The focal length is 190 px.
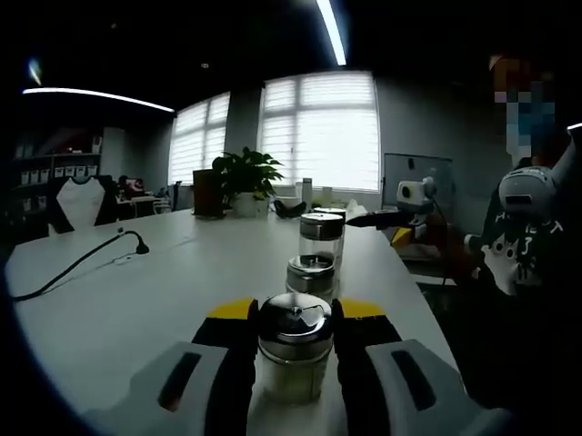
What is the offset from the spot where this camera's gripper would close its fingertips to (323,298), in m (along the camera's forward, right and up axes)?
(0.040, 0.027, -0.026)

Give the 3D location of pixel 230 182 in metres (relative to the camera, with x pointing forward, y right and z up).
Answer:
(0.919, -0.337, 0.170)

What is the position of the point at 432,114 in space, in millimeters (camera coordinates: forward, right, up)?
(1753, 1739, 1300)

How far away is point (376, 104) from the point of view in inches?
81.22

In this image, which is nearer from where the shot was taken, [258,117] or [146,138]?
[258,117]

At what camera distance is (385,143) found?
2054 mm

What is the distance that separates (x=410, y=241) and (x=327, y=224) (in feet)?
0.563

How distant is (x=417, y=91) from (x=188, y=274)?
2.929 m

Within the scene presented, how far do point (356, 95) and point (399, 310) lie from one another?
2.672 metres

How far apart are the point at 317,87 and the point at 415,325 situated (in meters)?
2.874

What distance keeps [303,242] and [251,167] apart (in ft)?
2.572

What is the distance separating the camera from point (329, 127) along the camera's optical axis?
7.581ft

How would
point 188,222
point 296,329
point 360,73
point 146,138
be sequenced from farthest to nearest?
point 146,138 → point 360,73 → point 188,222 → point 296,329

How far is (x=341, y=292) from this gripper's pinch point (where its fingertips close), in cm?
18.3

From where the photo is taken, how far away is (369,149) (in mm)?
2178

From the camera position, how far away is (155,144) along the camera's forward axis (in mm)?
3435

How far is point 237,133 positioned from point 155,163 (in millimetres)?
2516

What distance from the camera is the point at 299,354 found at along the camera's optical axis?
0.272 feet

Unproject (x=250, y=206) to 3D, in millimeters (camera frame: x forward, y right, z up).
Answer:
(933, -232, 46)

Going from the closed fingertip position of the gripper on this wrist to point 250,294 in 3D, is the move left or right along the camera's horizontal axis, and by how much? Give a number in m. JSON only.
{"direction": "left", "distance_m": 0.066}

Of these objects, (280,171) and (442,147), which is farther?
(280,171)

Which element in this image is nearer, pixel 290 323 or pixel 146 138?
pixel 290 323

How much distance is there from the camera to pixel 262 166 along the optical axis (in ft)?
3.096

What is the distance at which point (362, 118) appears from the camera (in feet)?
7.062

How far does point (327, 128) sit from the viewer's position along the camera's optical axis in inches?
91.37

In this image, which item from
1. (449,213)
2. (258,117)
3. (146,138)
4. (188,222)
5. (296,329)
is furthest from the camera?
(146,138)

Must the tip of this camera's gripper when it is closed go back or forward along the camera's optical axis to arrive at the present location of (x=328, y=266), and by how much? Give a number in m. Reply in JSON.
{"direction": "forward", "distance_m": 0.043}
